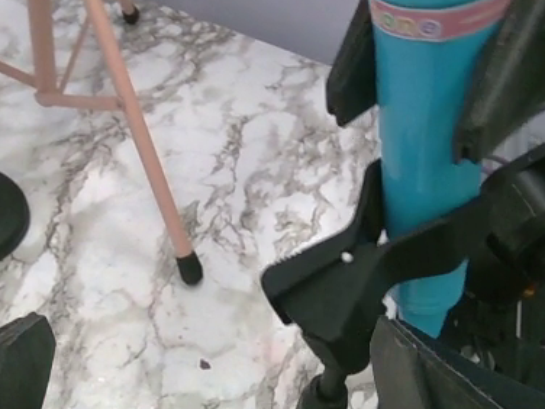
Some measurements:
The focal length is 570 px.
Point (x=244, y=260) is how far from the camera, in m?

Close to 0.510 m.

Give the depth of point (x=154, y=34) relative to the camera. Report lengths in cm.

About 71.1 cm from the camera.

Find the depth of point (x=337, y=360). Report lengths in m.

Maybe 0.198 m.

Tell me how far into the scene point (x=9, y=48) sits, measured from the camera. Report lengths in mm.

Its depth is about 632 mm.

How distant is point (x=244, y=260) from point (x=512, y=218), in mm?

Looks like 222 mm.

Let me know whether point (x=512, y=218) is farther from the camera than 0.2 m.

Yes.

